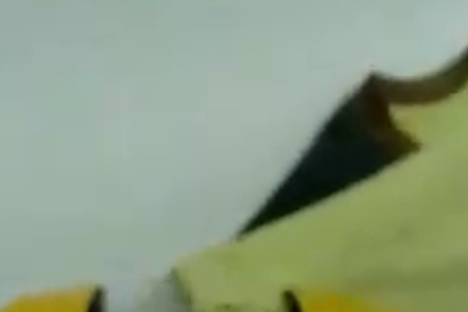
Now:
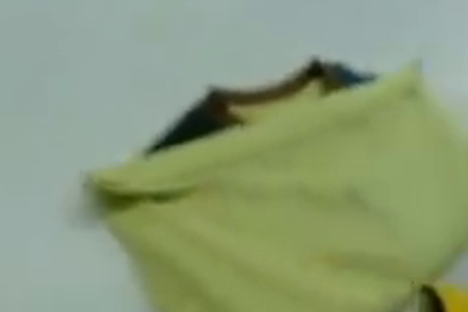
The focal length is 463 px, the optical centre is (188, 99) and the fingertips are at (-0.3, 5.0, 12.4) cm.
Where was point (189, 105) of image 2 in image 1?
[339, 97]
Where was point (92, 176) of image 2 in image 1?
[192, 290]
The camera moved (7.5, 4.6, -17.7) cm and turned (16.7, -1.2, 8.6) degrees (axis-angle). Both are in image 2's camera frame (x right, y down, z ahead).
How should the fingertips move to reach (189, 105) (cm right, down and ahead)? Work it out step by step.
Match in image 1: (339, 97)
Lens distortion: small
With the camera's turn undone = (339, 97) rotated by (-16.7, 1.2, -8.6) degrees = (364, 211)
Parallax in x = 364 - 189 = 175 px
Pixels from centre = 364 - 188 = 176 px
Depth = (focal length × move right - pixels from centre × move ahead) / parallax = (463 × 7.5 - 176 × (-17.7)) / 175 = (3472.5 - (-3115.2)) / 175 = 6587.7 / 175 = 37.6 cm
Right of the camera = (x - centre x) × depth / focal length = (189 - 188) × 37.6 / 463 = 0.1 cm
Down from the camera = (y - centre y) × depth / focal length = (105 - 99) × 37.6 / 463 = 0.5 cm
From the fingertips = (right, down, depth) - fingertips = (0.1, 0.5, 37.6) - (-0.3, 5.0, 12.4) = (0.4, -4.5, 25.2) cm
Between the fingers? no
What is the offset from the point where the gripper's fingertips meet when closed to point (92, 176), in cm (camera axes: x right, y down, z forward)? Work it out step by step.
Match in image 1: (192, 290)
Lens distortion: large, but it mostly cancels out here
With the camera's turn undone = (192, 290) rotated by (-16.7, 1.2, -8.6) degrees = (249, 471)
Parallax in y = 471 - 176 = 295 px
Pixels from centre = 471 - 99 = 372 px
Depth = (focal length × move down - pixels from centre × move ahead) / parallax = (463 × 4.6 - 372 × (-17.7)) / 295 = (2129.8 - (-6584.4)) / 295 = 8714.2 / 295 = 29.5 cm
Right of the camera ≈ -6.3 cm
Down from the camera ≈ 5.0 cm
From the fingertips = (right, down, depth) - fingertips = (-6.3, 5.0, 29.5) - (-0.3, 5.0, 12.4) = (-6.0, 0.0, 17.1) cm
Between the fingers? no
